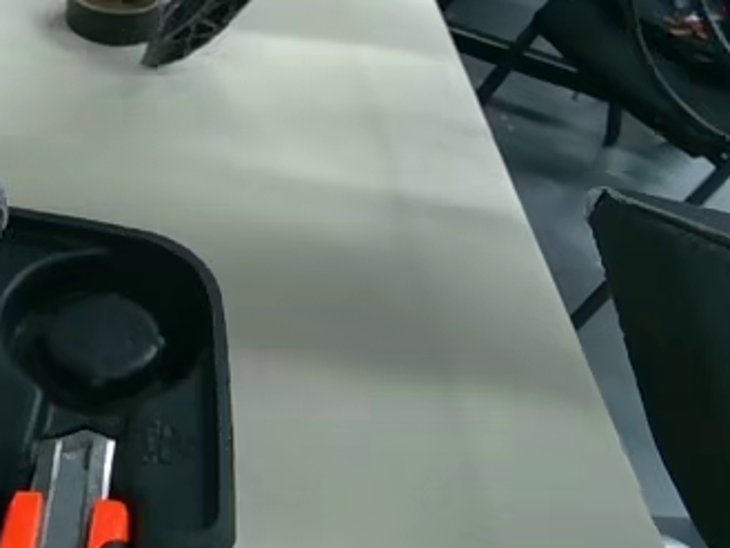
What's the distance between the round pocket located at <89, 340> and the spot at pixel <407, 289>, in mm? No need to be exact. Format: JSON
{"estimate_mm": 118}
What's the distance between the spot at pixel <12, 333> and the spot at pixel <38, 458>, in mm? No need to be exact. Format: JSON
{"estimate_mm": 41}
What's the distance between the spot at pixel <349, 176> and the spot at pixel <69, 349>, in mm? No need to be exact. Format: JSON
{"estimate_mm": 154}
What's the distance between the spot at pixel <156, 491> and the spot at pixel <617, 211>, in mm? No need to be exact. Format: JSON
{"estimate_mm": 146}
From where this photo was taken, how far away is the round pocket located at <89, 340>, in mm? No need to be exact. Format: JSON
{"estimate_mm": 240}
